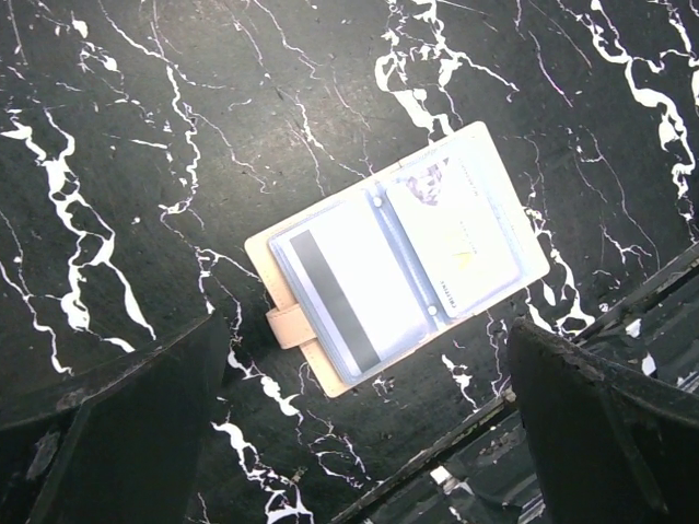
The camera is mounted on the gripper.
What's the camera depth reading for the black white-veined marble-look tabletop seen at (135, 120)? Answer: 254 mm
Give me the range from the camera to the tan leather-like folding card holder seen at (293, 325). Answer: 260 mm
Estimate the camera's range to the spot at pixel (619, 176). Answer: 304 mm
